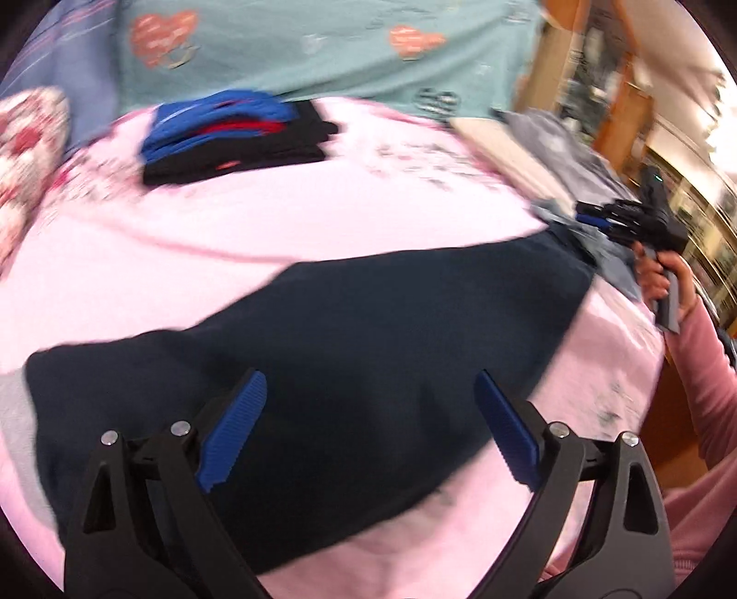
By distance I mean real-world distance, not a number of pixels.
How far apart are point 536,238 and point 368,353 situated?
1.134ft

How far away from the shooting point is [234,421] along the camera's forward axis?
0.082 m

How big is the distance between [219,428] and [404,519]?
108 millimetres

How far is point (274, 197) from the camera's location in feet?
0.996

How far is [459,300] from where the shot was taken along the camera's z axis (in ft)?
0.774

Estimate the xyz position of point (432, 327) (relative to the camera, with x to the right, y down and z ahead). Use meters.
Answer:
(0.048, 0.026, 0.207)

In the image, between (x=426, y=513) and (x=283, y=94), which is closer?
(x=426, y=513)

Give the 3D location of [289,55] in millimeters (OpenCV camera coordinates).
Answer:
(-168, -508, 432)

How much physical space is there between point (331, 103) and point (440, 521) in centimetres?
67.9

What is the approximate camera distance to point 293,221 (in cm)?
28.3

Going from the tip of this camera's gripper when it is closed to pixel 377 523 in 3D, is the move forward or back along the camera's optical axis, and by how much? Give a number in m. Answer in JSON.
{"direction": "back", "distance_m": 0.022}

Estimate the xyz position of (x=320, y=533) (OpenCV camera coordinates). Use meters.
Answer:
(-0.023, 0.116, 0.098)

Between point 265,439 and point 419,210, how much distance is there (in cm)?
32.7

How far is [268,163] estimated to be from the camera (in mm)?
342

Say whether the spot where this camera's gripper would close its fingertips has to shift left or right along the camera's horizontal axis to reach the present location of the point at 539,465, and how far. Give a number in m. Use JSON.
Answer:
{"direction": "right", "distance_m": 0.049}

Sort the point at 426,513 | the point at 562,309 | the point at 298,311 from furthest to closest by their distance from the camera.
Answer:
the point at 562,309, the point at 298,311, the point at 426,513

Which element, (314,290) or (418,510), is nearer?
(418,510)

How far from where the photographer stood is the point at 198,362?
0.469ft

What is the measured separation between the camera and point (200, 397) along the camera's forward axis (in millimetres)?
130

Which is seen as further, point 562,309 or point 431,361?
point 562,309

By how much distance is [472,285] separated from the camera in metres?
0.255

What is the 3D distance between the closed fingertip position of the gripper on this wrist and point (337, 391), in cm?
3.7

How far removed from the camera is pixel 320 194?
0.330 metres

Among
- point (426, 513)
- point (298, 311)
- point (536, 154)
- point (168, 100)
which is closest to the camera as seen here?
point (426, 513)

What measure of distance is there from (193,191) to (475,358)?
0.342 m

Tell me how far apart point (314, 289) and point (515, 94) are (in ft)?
3.586

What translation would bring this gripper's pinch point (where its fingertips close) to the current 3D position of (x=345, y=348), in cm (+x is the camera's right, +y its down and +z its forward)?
(-1.4, 0.1, 4.8)
